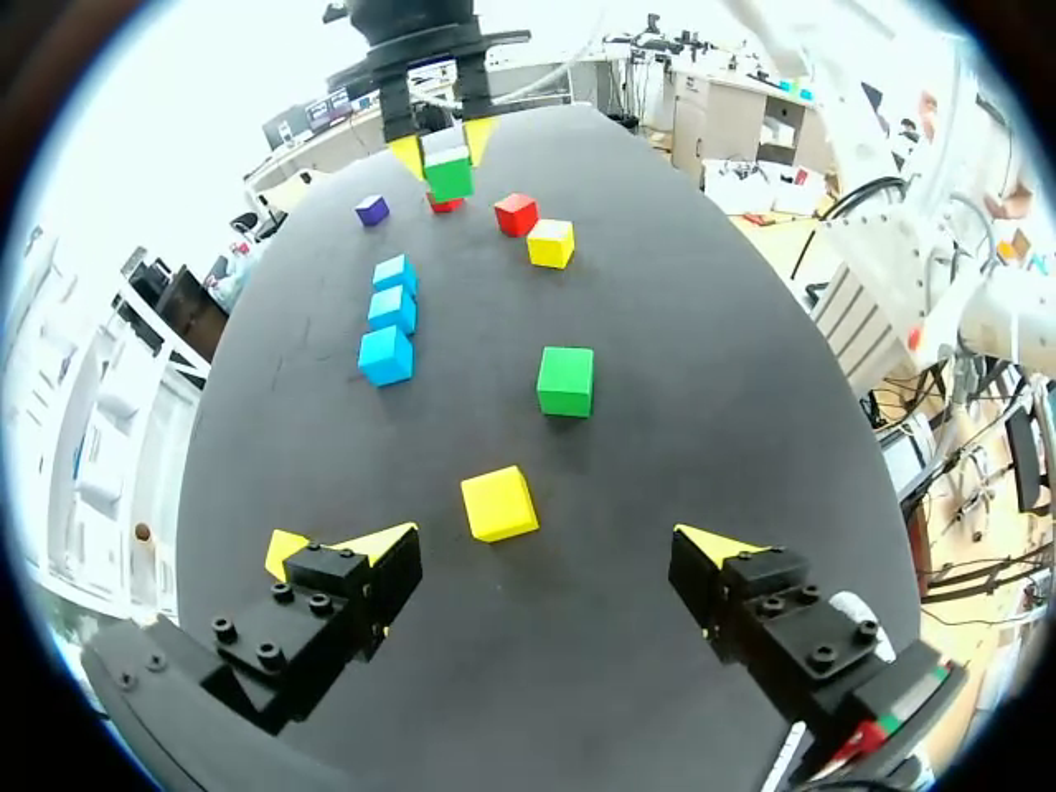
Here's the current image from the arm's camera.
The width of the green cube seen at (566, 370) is 2.9 cm.
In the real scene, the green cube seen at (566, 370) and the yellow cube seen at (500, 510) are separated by 8.5 cm, point to point.
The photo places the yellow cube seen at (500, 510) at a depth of 16.3 cm.
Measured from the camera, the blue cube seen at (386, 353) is 22.1 cm away.
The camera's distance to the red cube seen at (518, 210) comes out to 28.6 cm.
